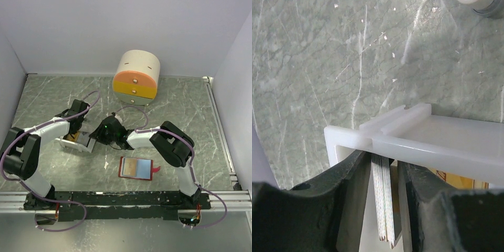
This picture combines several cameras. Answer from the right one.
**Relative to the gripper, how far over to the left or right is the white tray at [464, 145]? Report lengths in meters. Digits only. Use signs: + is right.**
0.040

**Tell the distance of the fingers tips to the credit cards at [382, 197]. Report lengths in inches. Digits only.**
1.5

